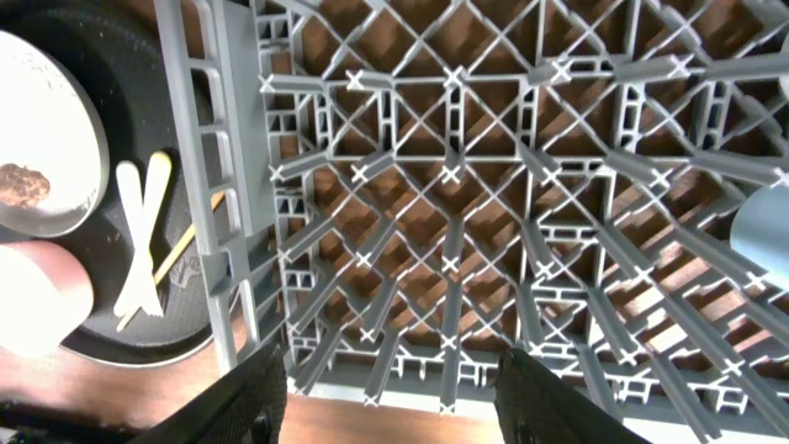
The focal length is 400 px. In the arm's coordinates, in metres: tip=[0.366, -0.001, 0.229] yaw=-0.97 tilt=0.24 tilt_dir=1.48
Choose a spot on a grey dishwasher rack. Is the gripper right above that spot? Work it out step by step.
Grey dishwasher rack: at (450, 173)
Spot straight below the gripper: (448, 187)
Gap right in the image ≈ 0.005 m
Gap up in the image ≈ 0.023 m
Image right, in the arm's axes = (cos(yaw), sin(yaw)) = (cos(-0.97), sin(-0.97)) = (0.565, -0.825)
Image up, in the arm's axes = (-sin(yaw), cos(yaw)) = (0.825, 0.565)
Move = gap right · image right + gap up · image up = 0.005 · (0.565, -0.825) + 0.023 · (0.825, 0.565) = (0.022, 0.009) m
Target = tip + move = (0.366, -0.001) + (0.022, 0.009) = (0.388, 0.008) m
Distance to move = √(0.022² + 0.009²) = 0.024 m
Lined up (within 0.02 m)? 0.024 ≥ 0.02, so no
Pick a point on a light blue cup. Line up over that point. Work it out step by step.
Light blue cup: at (764, 234)
Spot straight below the gripper: (448, 187)
Gap right in the image ≈ 0.195 m
Gap up in the image ≈ -0.011 m
Image right, in the arm's axes = (cos(yaw), sin(yaw)) = (cos(-0.97), sin(-0.97)) = (0.565, -0.825)
Image up, in the arm's axes = (-sin(yaw), cos(yaw)) = (0.825, 0.565)
Move = gap right · image right + gap up · image up = 0.195 · (0.565, -0.825) + (-0.011) · (0.825, 0.565) = (0.101, -0.167) m
Target = tip + move = (0.366, -0.001) + (0.101, -0.167) = (0.467, -0.168) m
Distance to move = √(0.101² + (-0.167)²) = 0.195 m
Lined up already (within 0.02 m)? 0.195 ≥ 0.02, so no
